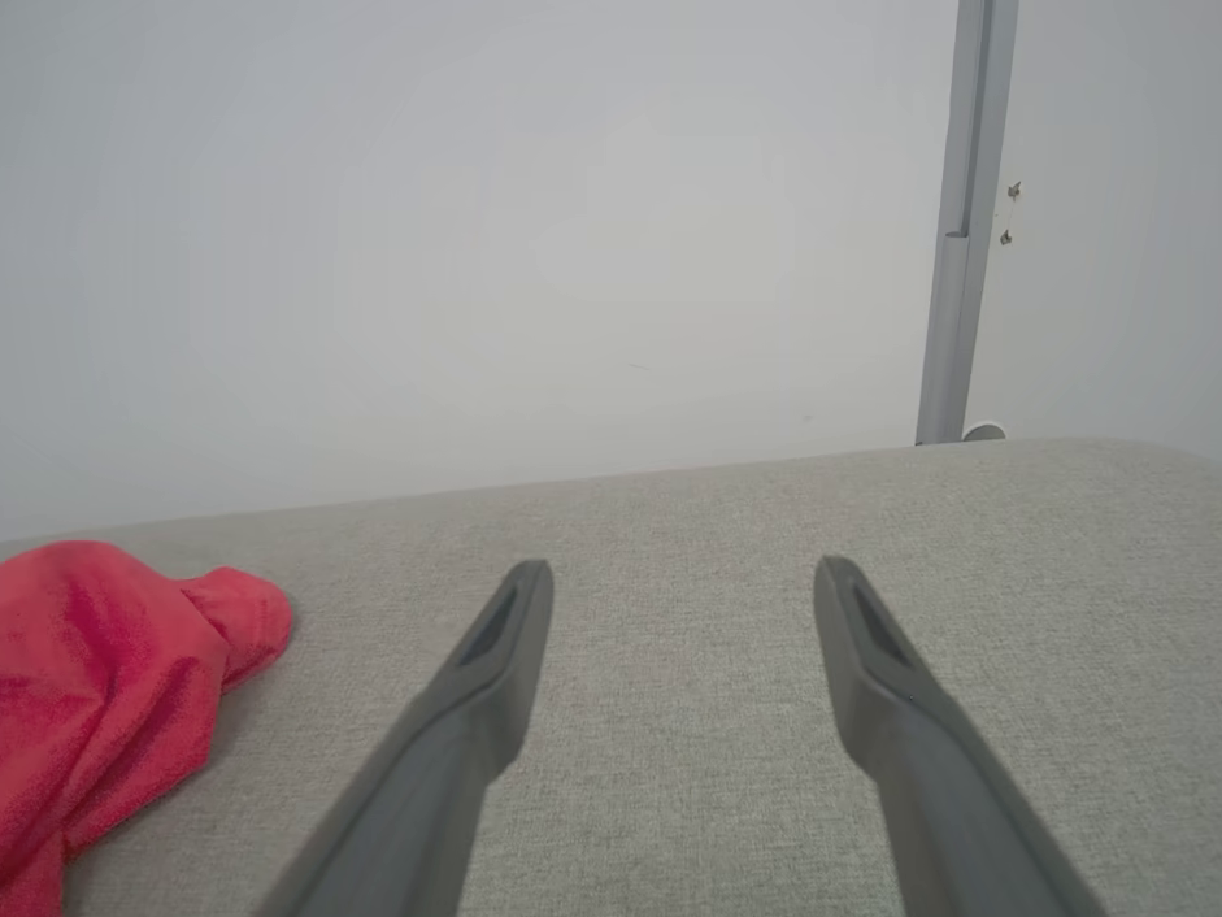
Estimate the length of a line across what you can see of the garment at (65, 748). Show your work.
Physical size: about 11.9 cm
Opposite edges: (65, 542), (65, 866)
Size in pixels = 866 - 542 = 324 px
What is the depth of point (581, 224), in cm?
51.8
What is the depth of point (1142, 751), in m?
0.216
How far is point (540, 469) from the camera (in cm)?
62.1
